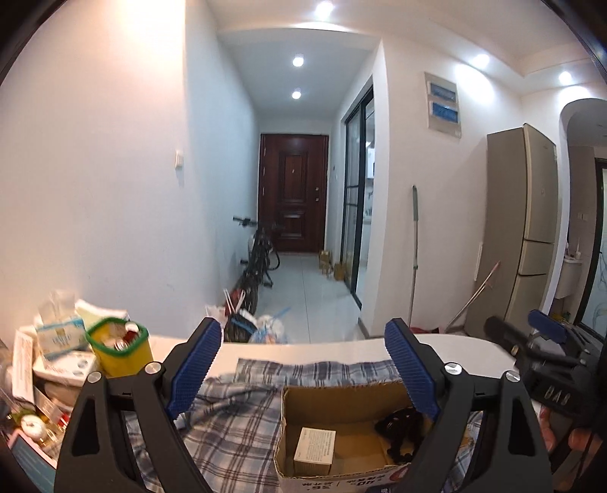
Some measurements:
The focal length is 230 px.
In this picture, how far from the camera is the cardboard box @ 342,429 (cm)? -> 27.2 centimetres.
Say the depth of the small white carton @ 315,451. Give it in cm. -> 19.4 centimetres.
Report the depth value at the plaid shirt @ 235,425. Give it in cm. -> 27.5 centimetres.
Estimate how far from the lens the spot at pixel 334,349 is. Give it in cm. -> 49.4 centimetres.
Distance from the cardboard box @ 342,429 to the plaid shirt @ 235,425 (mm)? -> 160 millimetres.
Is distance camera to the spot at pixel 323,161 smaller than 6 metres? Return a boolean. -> True
